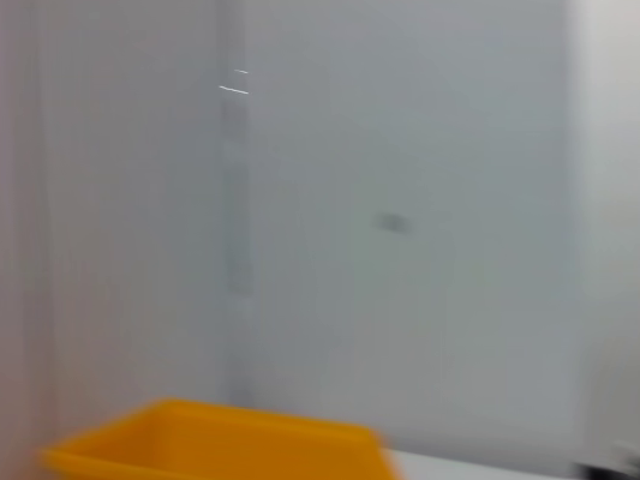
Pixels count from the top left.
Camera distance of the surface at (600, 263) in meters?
2.032

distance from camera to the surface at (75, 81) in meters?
0.582

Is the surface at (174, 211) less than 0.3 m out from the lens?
No

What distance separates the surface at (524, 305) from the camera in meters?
0.809

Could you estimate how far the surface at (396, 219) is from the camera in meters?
0.844

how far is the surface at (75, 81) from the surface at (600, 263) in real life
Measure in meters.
1.755

